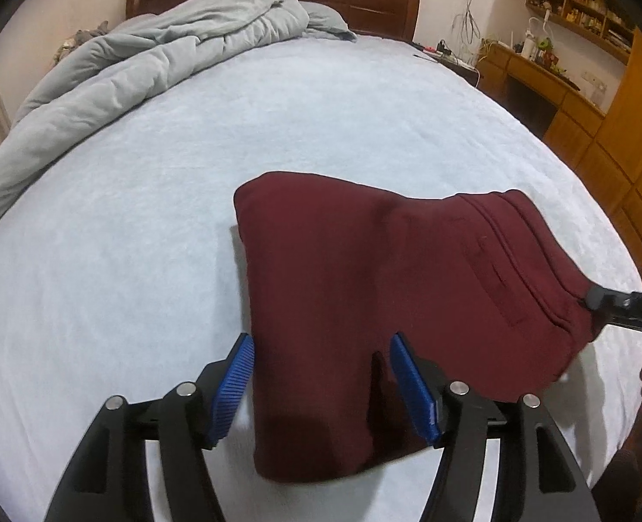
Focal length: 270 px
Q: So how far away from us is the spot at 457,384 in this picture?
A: 7.2 cm
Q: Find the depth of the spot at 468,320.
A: 14.9 cm
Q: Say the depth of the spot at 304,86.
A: 52.8 cm
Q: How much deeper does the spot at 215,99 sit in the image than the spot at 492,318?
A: 32.6 cm
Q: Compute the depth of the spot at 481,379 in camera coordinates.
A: 12.5 cm
